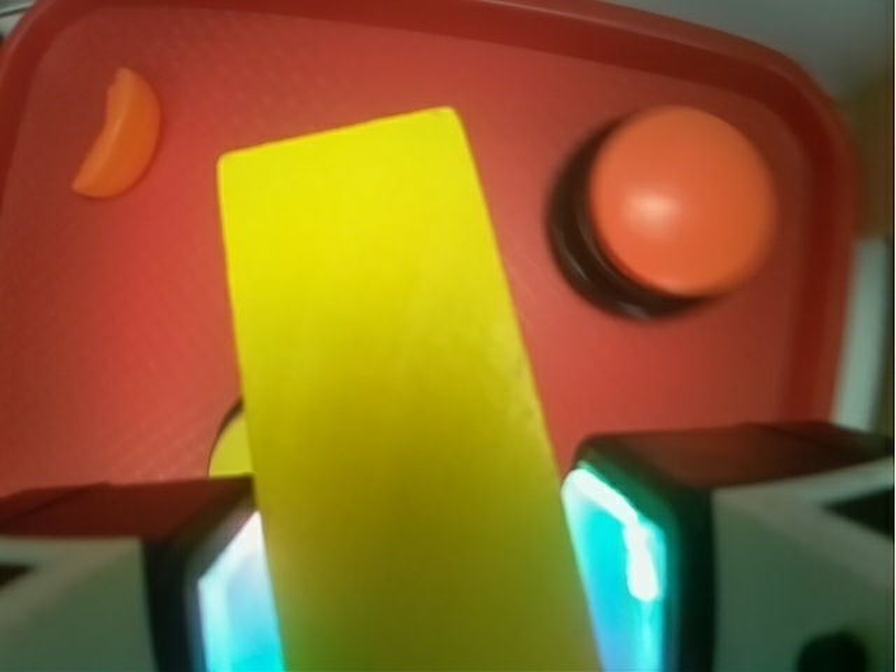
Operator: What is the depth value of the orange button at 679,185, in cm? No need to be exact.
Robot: 16
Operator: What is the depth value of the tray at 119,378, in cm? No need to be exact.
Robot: 20
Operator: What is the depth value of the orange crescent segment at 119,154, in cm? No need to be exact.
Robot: 19
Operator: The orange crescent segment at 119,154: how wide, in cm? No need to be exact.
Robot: 2
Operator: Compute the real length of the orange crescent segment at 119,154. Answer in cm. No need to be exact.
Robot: 5
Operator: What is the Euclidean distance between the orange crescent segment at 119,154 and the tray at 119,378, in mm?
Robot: 97
